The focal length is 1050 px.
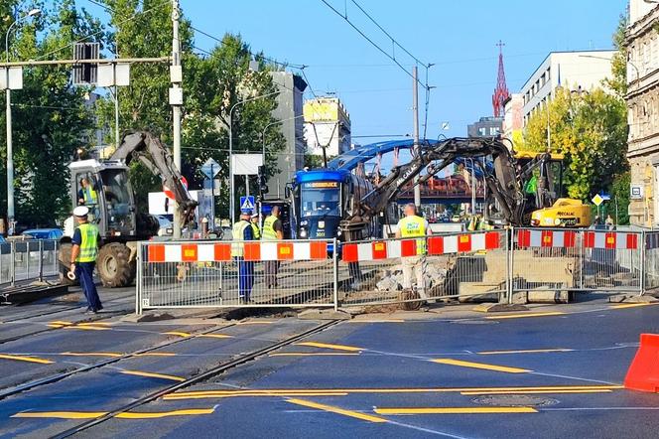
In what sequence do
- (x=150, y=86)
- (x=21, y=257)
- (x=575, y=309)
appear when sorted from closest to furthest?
(x=575, y=309), (x=21, y=257), (x=150, y=86)

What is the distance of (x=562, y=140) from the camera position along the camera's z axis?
79.4m

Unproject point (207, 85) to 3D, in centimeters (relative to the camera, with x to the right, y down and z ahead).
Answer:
(-862, -947, 7456)

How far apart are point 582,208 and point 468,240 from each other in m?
15.7

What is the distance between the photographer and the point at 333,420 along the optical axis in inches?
334

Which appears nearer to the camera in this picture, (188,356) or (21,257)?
(188,356)

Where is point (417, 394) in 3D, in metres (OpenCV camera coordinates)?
(0.81, 1.62, 9.71)

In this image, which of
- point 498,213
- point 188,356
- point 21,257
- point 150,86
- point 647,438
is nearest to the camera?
point 647,438

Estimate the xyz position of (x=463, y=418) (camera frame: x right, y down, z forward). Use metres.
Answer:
(1.09, 1.62, 8.53)

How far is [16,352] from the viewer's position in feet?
43.4

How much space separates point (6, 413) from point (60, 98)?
55.3 m

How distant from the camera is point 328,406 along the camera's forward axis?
909 centimetres

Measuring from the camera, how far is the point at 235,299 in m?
18.0

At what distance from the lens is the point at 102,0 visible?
68.9 meters

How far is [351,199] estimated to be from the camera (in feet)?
130

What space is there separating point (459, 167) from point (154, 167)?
1896cm

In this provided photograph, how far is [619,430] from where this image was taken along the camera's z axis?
26.3 feet

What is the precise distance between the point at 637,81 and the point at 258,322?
6089 centimetres

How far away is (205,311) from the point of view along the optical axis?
18.5m

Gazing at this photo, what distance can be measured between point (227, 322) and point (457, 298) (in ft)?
15.6

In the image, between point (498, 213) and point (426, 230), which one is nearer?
point (426, 230)

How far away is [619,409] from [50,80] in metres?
55.6

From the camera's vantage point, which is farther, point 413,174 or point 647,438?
point 413,174
